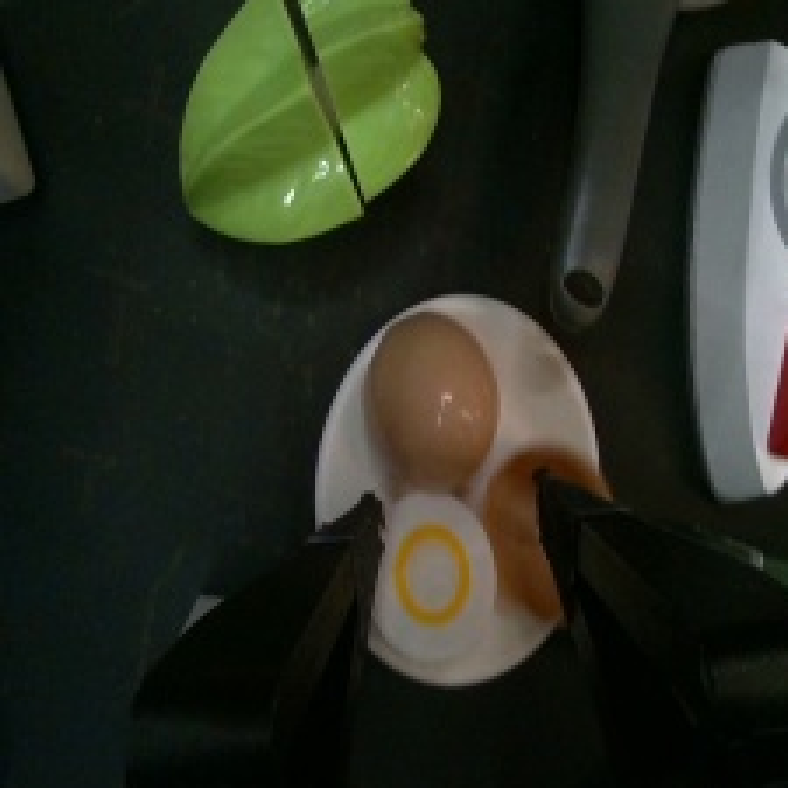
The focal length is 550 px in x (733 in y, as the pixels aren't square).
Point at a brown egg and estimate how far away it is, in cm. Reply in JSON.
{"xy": [439, 390], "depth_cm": 15.9}
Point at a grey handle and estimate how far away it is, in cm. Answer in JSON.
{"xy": [614, 152], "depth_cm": 16.3}
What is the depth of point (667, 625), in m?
0.080
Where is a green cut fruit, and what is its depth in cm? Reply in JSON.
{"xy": [316, 110], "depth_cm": 14.0}
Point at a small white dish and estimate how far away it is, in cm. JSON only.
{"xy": [358, 467], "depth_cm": 18.1}
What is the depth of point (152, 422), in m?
0.174
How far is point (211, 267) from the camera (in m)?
0.176
